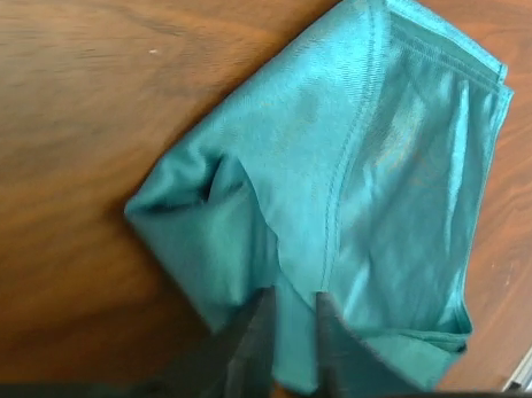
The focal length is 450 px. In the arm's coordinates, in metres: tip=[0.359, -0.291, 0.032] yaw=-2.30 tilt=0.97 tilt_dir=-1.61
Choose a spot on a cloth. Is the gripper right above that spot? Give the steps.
Cloth: at (332, 179)
Where the gripper would land: (246, 280)
Gap right in the picture ≈ 0.041 m
Gap up in the picture ≈ 0.032 m
Picture right, in the arm's axes = (cos(yaw), sin(yaw)) = (cos(-2.30), sin(-2.30)) = (-0.666, -0.746)
Picture up, in the arm's axes = (-sin(yaw), cos(yaw)) = (0.746, -0.666)
Move = gap right · picture right + gap up · picture up = 0.041 · (-0.666, -0.746) + 0.032 · (0.746, -0.666) = (-0.003, -0.052) m
New position = tip + move = (0.359, -0.291) + (-0.003, -0.052) = (0.356, -0.343) m
Distance to move = √((-0.003)² + (-0.052)²) = 0.052 m
Lined up (within 0.02 m)? 0.052 ≥ 0.02, so no
